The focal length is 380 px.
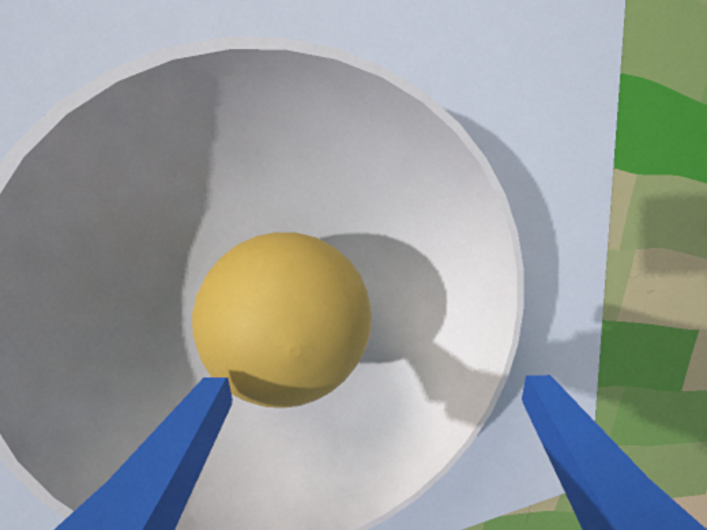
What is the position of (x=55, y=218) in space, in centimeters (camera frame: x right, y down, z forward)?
(-8.5, -1.3, 11.5)

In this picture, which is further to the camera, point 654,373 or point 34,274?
point 654,373

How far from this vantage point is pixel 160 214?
0.447 ft

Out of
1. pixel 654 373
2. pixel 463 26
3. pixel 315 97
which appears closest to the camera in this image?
pixel 315 97

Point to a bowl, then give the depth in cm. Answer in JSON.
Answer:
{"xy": [139, 248], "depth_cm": 13.7}

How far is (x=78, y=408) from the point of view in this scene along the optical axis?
0.422 feet

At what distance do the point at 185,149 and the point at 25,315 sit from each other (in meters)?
0.067

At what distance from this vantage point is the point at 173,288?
0.146m

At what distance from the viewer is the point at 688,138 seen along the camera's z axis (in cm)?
20.0

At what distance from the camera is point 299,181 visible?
149mm

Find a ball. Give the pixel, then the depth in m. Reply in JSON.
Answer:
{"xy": [282, 319], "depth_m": 0.101}

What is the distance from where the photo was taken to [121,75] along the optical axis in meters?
0.100

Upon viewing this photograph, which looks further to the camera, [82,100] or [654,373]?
[654,373]

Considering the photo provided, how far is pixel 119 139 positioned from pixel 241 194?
4.2 centimetres

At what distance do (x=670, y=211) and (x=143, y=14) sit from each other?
267mm

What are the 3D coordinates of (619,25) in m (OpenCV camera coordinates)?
(0.127, -0.115, 0.175)

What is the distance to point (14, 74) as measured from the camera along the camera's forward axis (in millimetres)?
128

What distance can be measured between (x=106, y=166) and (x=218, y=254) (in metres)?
0.045

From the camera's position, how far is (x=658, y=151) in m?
0.197
